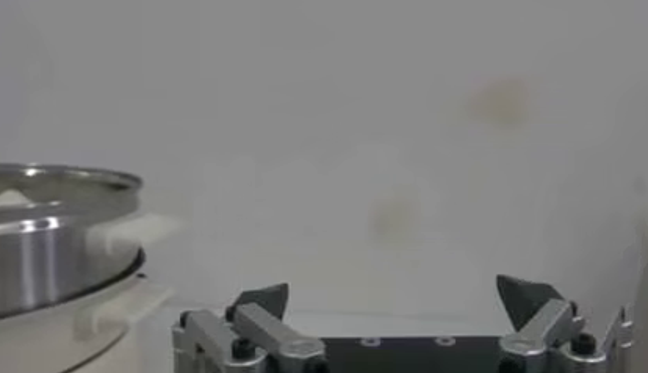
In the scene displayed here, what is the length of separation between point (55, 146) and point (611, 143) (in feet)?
2.672

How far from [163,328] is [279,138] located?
11.74 inches

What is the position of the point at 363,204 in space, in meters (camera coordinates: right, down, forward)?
(0.059, 0.026, 0.747)

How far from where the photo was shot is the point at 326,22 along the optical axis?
0.724 meters

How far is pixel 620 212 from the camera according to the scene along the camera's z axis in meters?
0.710

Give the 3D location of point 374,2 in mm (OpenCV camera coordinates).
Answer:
(72, -258, 712)

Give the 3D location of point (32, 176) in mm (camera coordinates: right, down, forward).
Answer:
(-320, -12, 596)

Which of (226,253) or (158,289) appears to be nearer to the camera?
(158,289)

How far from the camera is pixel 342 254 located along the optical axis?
29.92 inches

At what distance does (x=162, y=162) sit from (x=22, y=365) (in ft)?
1.437

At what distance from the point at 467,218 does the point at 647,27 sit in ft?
1.214

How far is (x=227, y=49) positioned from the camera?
75.0cm

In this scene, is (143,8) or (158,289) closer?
(158,289)

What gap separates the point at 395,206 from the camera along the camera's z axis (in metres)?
0.743

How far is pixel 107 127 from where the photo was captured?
2.596 ft

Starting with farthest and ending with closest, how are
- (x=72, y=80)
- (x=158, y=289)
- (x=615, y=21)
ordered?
1. (x=72, y=80)
2. (x=615, y=21)
3. (x=158, y=289)

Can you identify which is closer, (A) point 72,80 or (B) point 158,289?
(B) point 158,289

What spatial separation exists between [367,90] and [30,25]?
508 mm

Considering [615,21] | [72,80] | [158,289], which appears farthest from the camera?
[72,80]

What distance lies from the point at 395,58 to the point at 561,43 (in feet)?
0.770

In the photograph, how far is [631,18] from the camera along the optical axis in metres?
0.677

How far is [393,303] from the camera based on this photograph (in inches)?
29.94

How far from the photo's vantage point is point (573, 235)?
2.366 ft
